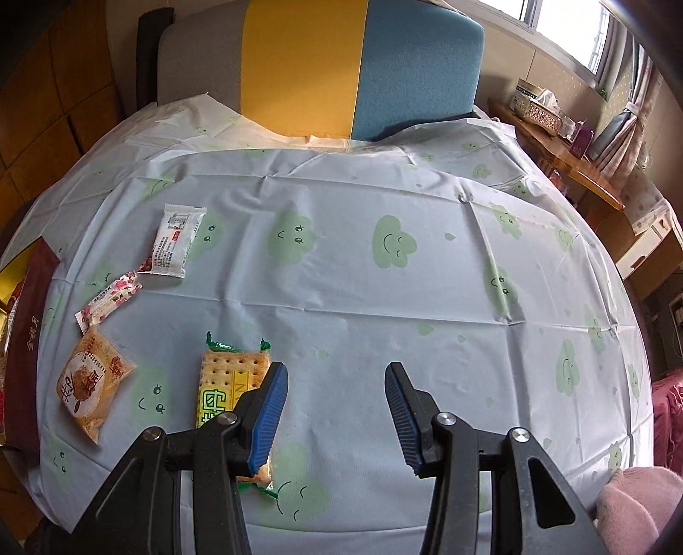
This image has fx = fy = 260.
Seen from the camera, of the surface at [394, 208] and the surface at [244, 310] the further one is the surface at [394, 208].
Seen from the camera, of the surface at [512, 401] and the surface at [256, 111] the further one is the surface at [256, 111].
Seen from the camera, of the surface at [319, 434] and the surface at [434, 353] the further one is the surface at [434, 353].
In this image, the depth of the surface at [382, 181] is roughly 293 mm.
